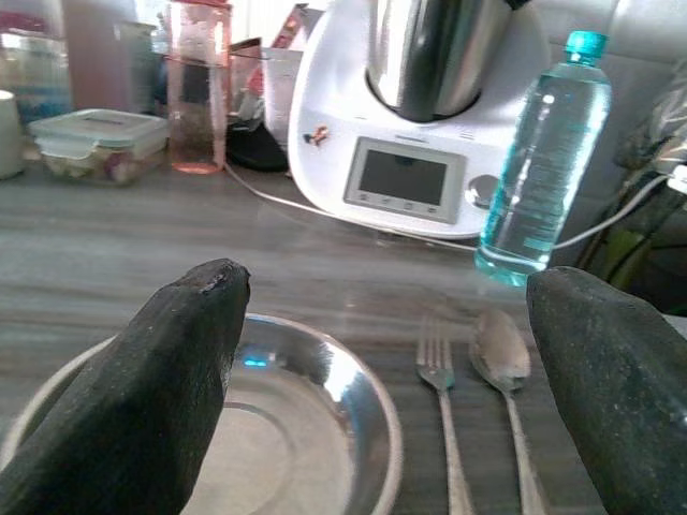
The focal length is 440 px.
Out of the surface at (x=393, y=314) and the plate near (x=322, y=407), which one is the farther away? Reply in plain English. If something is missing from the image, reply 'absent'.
The surface at (x=393, y=314) is the farther one.
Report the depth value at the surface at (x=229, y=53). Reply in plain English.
571 mm or so.
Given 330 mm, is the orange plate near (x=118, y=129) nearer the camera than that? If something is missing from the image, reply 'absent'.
absent
